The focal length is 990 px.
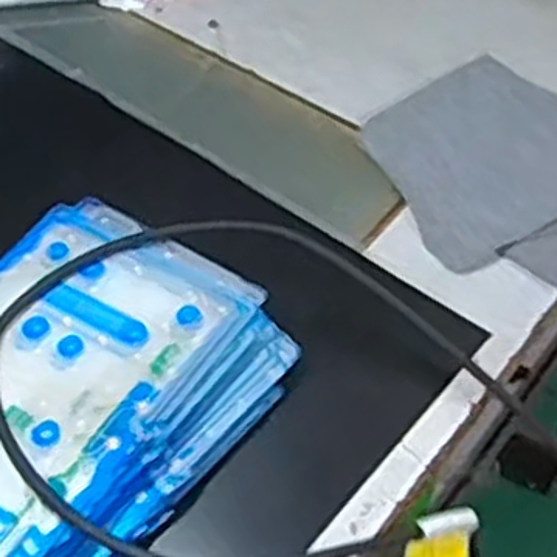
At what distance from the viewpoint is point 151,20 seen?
1.852 feet

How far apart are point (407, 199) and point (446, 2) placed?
0.549ft

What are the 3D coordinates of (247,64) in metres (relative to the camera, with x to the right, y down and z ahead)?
(-0.017, -0.119, 0.543)

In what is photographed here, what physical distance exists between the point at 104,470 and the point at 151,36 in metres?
0.29

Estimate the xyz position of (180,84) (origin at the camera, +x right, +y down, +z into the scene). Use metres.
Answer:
(-0.053, -0.105, 0.529)

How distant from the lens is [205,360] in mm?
390

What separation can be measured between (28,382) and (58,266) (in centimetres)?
5.9

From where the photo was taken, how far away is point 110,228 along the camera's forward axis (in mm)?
433

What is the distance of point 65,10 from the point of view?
22.31 inches

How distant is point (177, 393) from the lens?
1.242 feet

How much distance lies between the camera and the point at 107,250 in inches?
16.69

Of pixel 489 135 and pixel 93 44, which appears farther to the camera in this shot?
pixel 93 44

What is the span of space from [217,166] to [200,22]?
121 mm

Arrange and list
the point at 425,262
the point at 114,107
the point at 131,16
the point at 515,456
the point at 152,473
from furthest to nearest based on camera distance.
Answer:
the point at 515,456 → the point at 131,16 → the point at 114,107 → the point at 425,262 → the point at 152,473

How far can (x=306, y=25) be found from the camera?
0.57 metres

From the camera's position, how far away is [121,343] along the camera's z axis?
393 millimetres

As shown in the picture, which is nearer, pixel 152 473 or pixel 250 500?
pixel 152 473

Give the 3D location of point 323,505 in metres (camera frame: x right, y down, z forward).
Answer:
(0.018, 0.091, 0.414)

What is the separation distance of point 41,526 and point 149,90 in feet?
0.86

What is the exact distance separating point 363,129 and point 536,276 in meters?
0.11

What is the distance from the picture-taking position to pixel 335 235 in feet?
1.52

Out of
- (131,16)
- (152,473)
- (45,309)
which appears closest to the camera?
(152,473)
